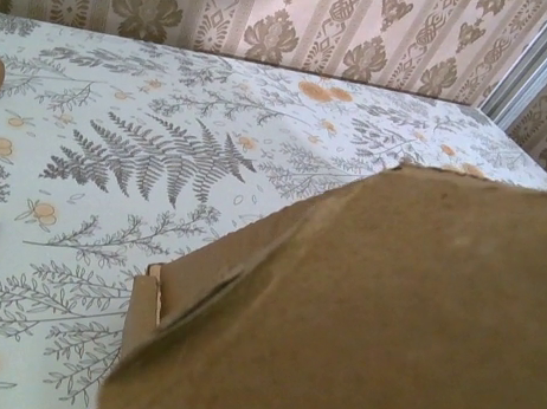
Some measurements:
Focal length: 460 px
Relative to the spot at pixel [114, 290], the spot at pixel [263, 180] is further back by 12.3 centimetres.
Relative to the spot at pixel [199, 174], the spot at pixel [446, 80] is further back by 34.2 centimetres.
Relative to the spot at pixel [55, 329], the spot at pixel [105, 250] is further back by 4.3 centimetres.
